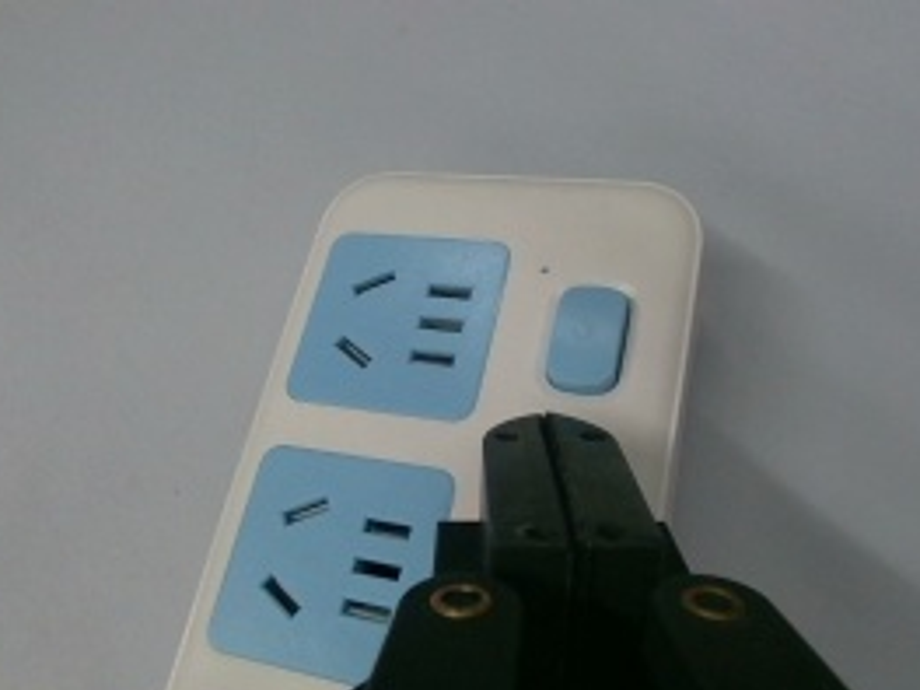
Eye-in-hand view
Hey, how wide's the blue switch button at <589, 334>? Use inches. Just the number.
0.4
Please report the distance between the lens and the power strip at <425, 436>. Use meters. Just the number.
0.119
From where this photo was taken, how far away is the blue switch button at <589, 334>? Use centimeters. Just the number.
12.1
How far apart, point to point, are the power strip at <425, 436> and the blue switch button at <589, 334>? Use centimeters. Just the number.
3.1
